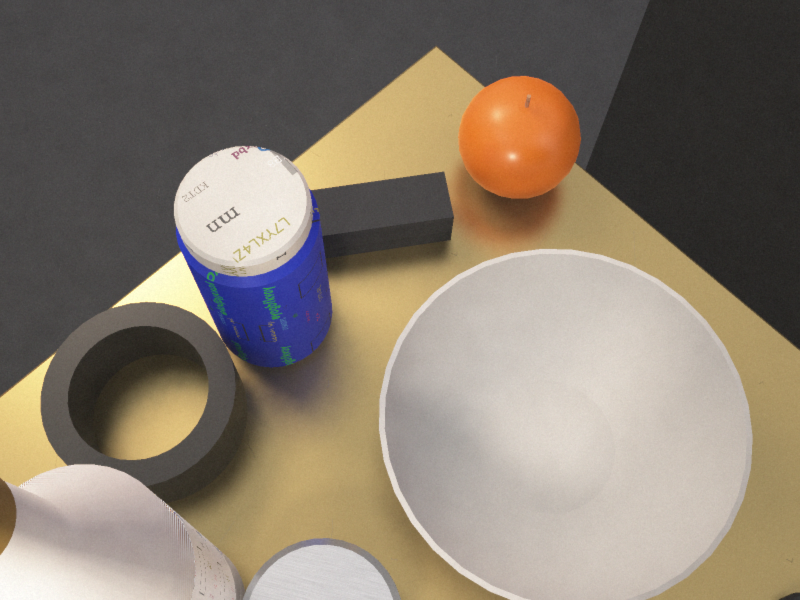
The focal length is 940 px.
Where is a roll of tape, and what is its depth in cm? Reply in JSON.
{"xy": [125, 346], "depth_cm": 54.8}
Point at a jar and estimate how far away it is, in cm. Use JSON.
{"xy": [256, 253], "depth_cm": 43.9}
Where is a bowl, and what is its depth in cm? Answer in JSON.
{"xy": [565, 428], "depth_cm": 55.4}
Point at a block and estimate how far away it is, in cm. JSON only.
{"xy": [384, 214], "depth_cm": 57.5}
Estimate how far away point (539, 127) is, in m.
0.558
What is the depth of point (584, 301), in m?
0.553
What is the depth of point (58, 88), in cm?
161.6
